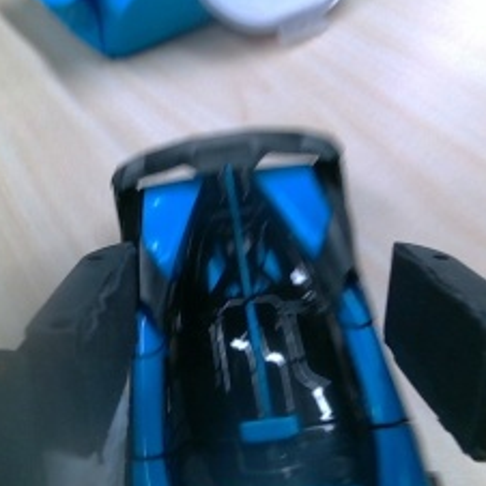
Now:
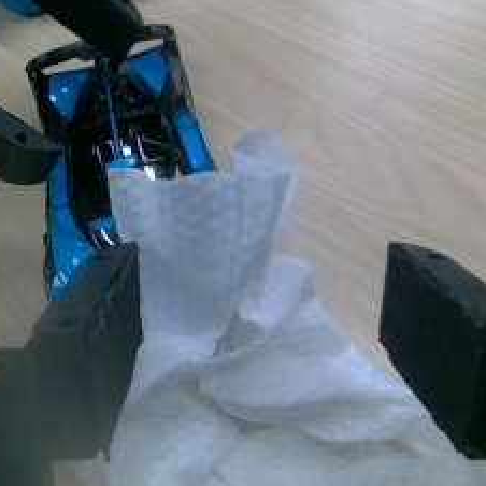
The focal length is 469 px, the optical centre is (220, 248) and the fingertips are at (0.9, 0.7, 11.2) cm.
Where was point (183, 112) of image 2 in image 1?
[351, 293]
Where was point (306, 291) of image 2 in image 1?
out of view
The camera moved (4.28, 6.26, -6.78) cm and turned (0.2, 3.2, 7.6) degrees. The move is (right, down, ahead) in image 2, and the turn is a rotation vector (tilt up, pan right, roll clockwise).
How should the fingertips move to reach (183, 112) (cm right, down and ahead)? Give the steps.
Same point in image 1: (351, 293)
Lens distortion: small
Without the rotation = (351, 293) rotated by (-0.2, -3.2, -7.6) degrees = (328, 278)
Shift in y = 278 − 112 = 166 px
Pixels from centre = 278 − 248 = 30 px
Depth = (focal length × move down − pixels from centre × move ahead) / shift = (469 × 6.26 − 30 × (-6.78)) / 166 = (2935.94 − (-203.4)) / 166 = 3139.34 / 166 = 18.9 cm
Right of the camera = (x − centre x) × depth / focal length = (183 − 220) × 18.9 / 469 = -1.5 cm
Down from the camera = (y − centre y) × depth / focal length = (112 − 248) × 18.9 / 469 = -5.5 cm
From the fingertips = (right, down, depth) − fingertips = (-1.5, -5.5, 18.9) − (0.9, 0.7, 11.2) = (-2.4, -6.2, 7.7) cm
Between the fingers? no
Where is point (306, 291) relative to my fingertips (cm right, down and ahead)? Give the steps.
Same point in image 1: out of view, so can't triangulate
Estimated depth ≈ 15.2 cm
Right of the camera = (x − centre x) × depth / focal length = (306 − 220) × 15.2 / 469 = 2.8 cm
Down from the camera = (y − centre y) × depth / focal length = (291 − 248) × 15.2 / 469 = 1.4 cm
From the fingertips = (right, down, depth) − fingertips = (2.8, 1.4, 15.2) − (0.9, 0.7, 11.2) = (1.9, 0.7, 4.0) cm
Between the fingers? no
